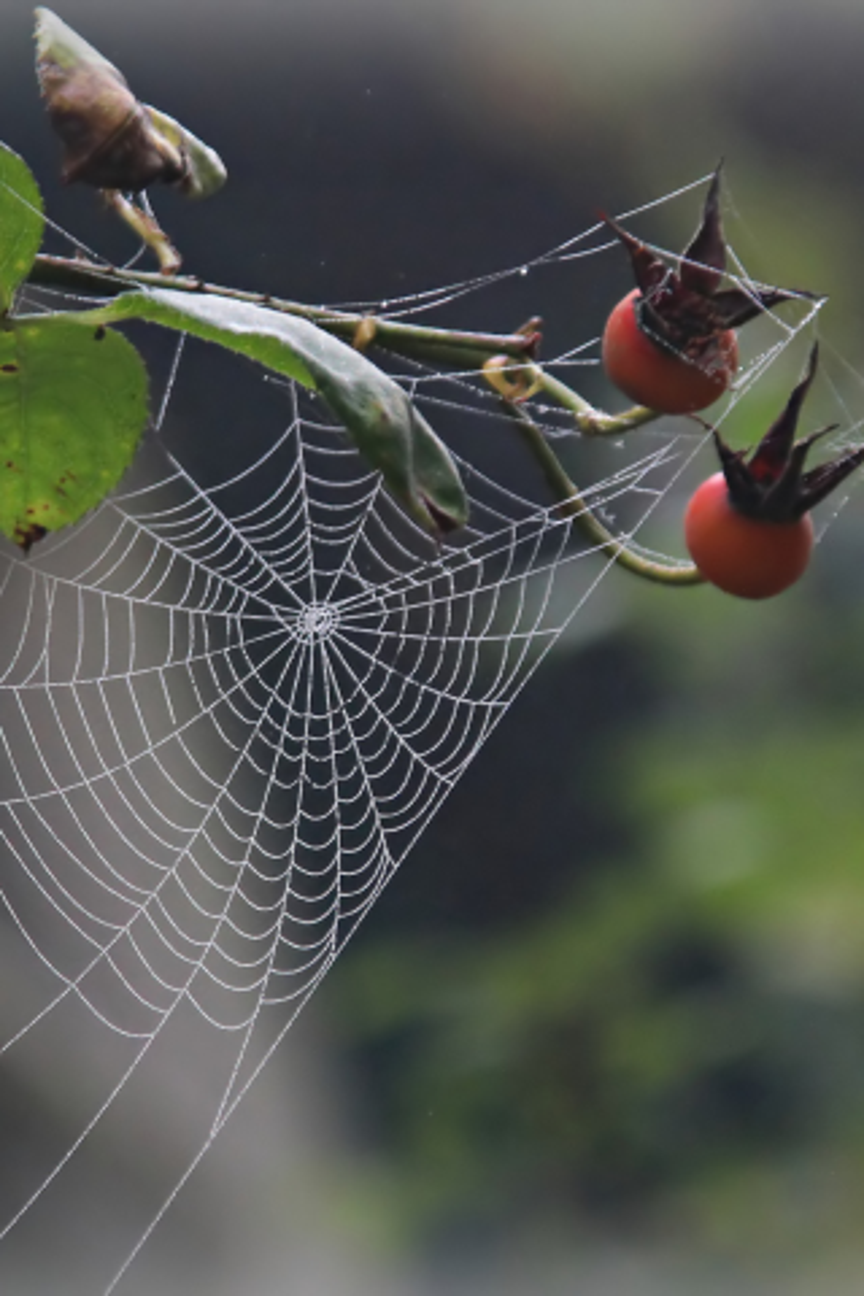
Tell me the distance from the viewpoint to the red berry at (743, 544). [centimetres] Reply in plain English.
The depth of the red berry at (743, 544) is 21.1 centimetres.
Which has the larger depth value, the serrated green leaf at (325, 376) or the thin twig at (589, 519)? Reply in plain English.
Of the serrated green leaf at (325, 376) and the thin twig at (589, 519), the camera is farther from the thin twig.
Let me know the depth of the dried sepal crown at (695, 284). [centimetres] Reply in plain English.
Relative to the camera, the dried sepal crown at (695, 284) sits at a depth of 20.7 centimetres.
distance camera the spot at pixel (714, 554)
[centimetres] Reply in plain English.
The distance from the camera to the spot at pixel (714, 554) is 21.2 centimetres.
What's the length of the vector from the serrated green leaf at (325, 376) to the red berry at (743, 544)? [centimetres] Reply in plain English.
Going straight from the serrated green leaf at (325, 376) to the red berry at (743, 544) covers 5.7 centimetres.
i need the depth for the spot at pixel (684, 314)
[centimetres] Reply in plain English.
The depth of the spot at pixel (684, 314) is 20.7 centimetres.
